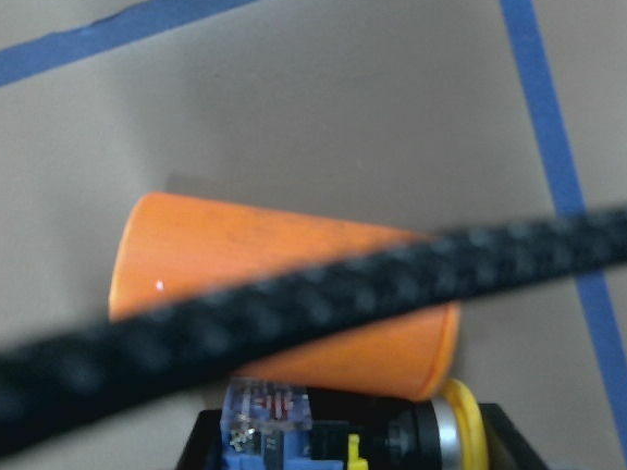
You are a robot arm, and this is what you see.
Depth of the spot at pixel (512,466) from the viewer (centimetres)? 11.9cm
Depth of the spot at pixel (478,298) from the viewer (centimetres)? 16.5cm
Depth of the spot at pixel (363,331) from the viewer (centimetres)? 11.7cm
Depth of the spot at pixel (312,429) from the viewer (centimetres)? 12.4cm
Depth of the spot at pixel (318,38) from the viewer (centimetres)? 15.5cm
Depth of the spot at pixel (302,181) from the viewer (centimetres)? 15.8cm
